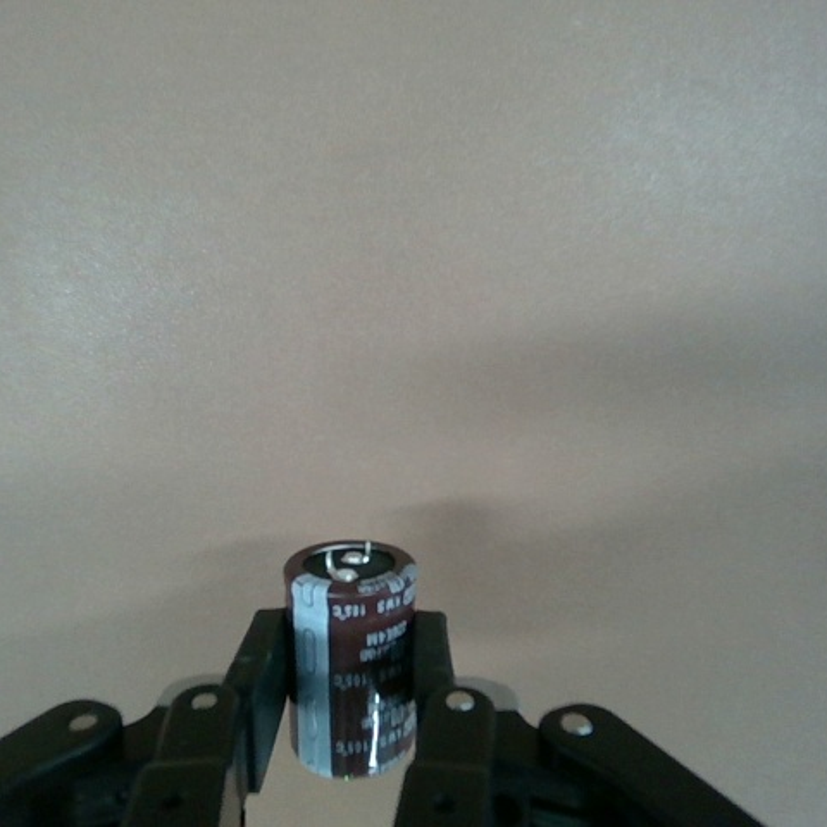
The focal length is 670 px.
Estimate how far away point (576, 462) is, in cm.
22.1
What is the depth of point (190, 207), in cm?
20.8
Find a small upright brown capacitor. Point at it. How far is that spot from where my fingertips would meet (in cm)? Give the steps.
Where the fingertips would meet: pixel (347, 673), depth ≈ 16.4 cm
Small upright brown capacitor: pixel (354, 641), depth ≈ 14.1 cm
Forward = object depth - fingertip depth = 14.1 - 16.4 = -2.3 cm
Right of the fingertips ≈ 0.3 cm
Down from the fingertips ≈ -1.6 cm
Total distance = √(forward² + right² + down²) = √((-2.3)² + 0.3² + (-1.6)²) = 2.8 cm
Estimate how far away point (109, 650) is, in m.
0.229
